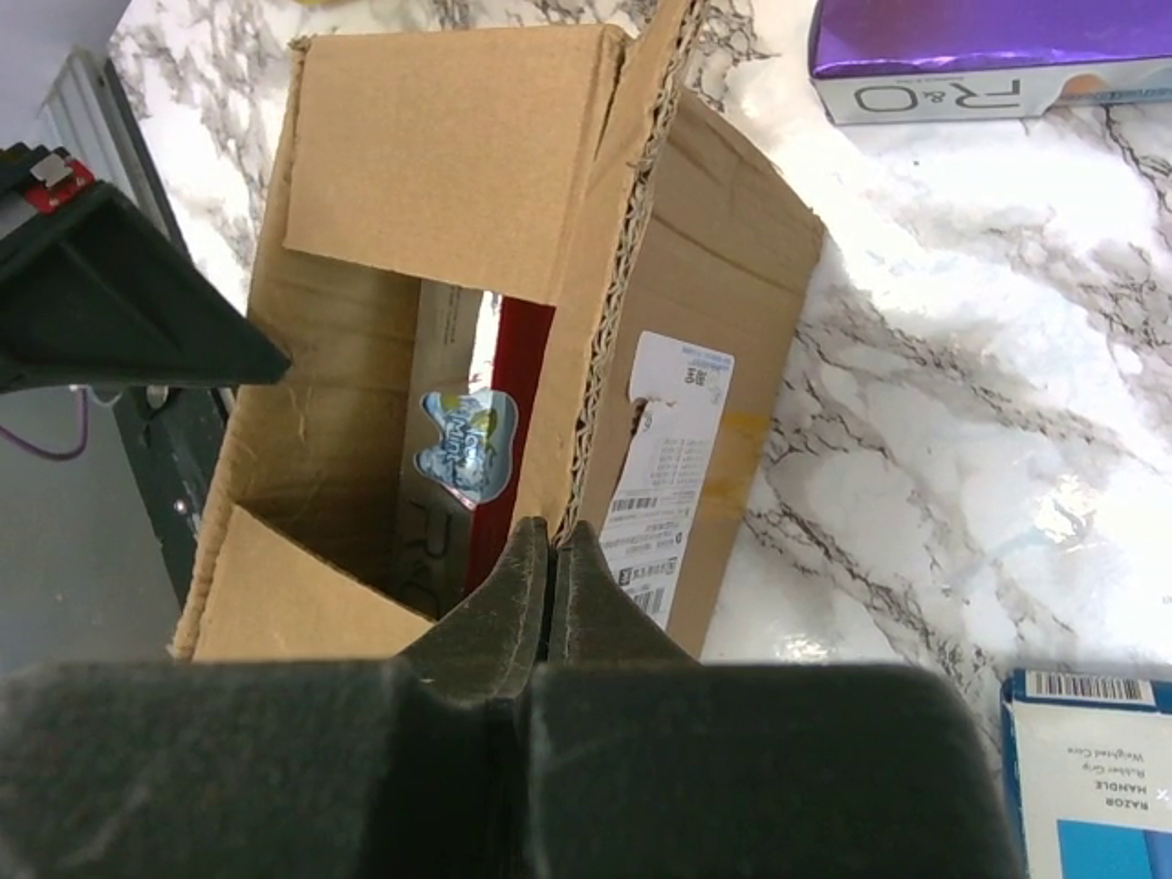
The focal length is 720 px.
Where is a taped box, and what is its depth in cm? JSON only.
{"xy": [539, 165], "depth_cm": 19.7}
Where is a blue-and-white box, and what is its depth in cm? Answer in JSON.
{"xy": [1088, 737], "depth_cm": 25.1}
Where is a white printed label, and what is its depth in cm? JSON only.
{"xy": [682, 379], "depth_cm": 24.3}
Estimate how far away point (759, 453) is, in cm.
33.7
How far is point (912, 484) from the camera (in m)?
0.309
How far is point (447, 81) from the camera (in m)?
0.214
